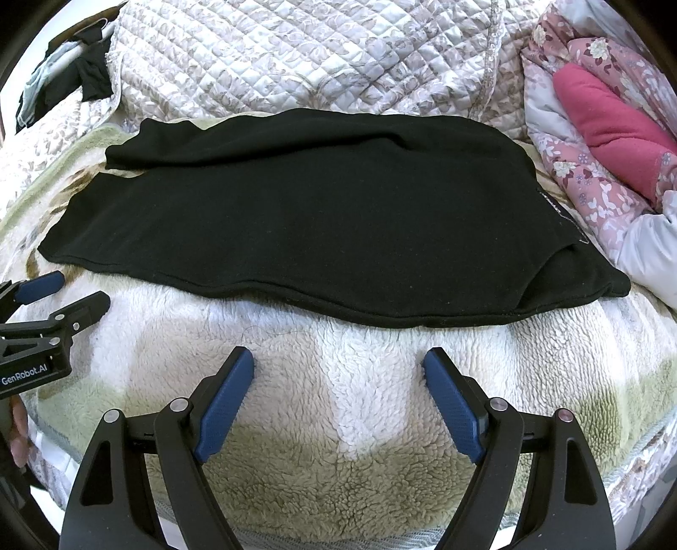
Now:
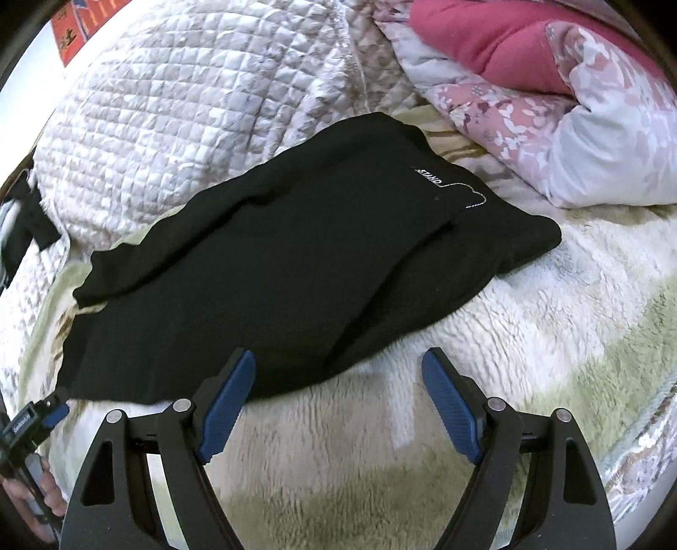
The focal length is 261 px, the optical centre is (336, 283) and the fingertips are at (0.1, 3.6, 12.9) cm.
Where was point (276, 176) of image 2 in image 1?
[420, 130]
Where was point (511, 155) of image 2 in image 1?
[598, 220]
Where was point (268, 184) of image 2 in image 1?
[408, 134]
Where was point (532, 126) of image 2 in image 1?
[620, 208]
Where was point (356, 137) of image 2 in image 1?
[488, 141]
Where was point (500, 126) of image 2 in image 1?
[598, 195]
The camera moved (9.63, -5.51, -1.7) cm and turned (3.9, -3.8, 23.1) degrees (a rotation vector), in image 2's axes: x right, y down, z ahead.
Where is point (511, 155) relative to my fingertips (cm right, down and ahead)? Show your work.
Same point in image 1: (598, 220)
Lens distortion: too large to triangulate
Depth by eye ≈ 17.9 cm
Right of the camera ≈ 16.2 cm
Down from the camera ≈ -12.0 cm
Offset = (right, down, depth) - fingertips = (16.2, -12.0, 17.9) - (0.1, 3.6, 12.9) = (16.1, -15.6, 5.0) cm
Between the fingers? no
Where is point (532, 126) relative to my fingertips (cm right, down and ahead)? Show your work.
Same point in image 1: (620, 208)
Lens distortion: too large to triangulate
Depth by eye ≈ 15.2 cm
Right of the camera ≈ 17.8 cm
Down from the camera ≈ -14.3 cm
Offset = (right, down, depth) - fingertips = (17.8, -14.3, 15.2) - (0.1, 3.6, 12.9) = (17.7, -17.9, 2.3) cm
Between the fingers? no
